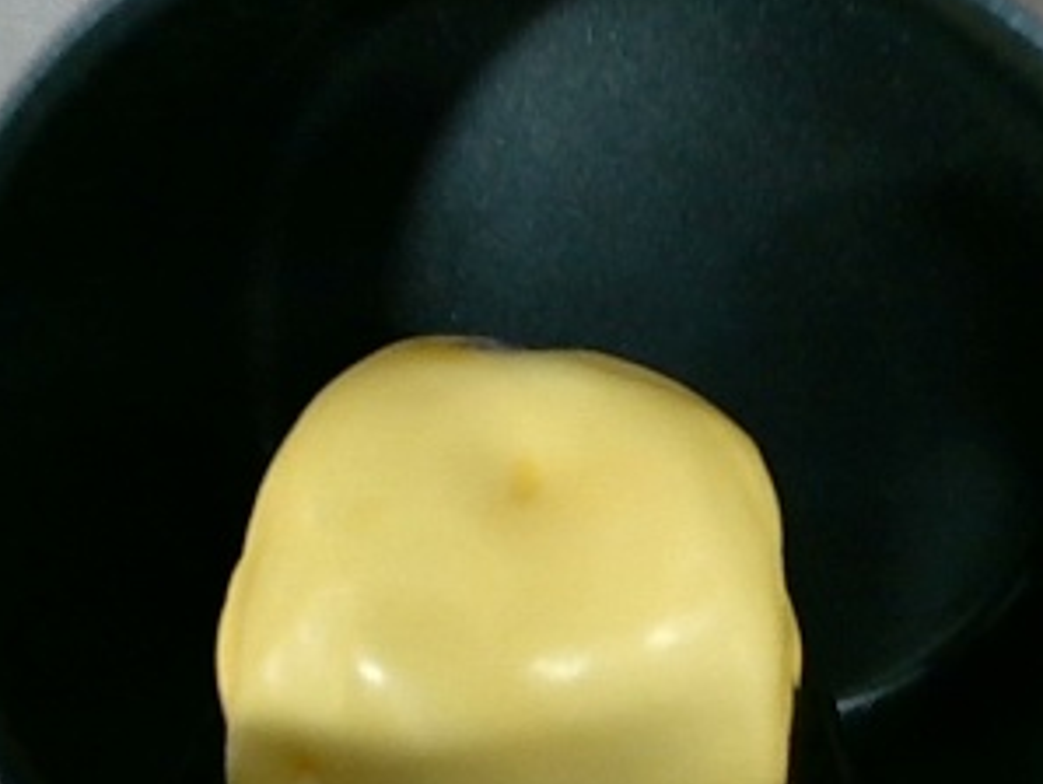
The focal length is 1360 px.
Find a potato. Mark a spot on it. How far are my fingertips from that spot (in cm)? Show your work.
Where the fingertips would meet: pixel (525, 750), depth ~ 16.4 cm
Potato: pixel (509, 712), depth ~ 12.7 cm
Forward = object depth - fingertip depth = 12.7 - 16.4 = -3.7 cm
Right of the fingertips ~ 0.1 cm
Down from the fingertips ~ -1.7 cm
Total distance = sqrt(forward**2 + right**2 + down**2) = sqrt((-3.7)**2 + 0.1**2 + (-1.7)**2) = 4.1 cm
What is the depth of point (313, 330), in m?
0.24
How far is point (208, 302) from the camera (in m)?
0.23
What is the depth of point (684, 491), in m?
0.14
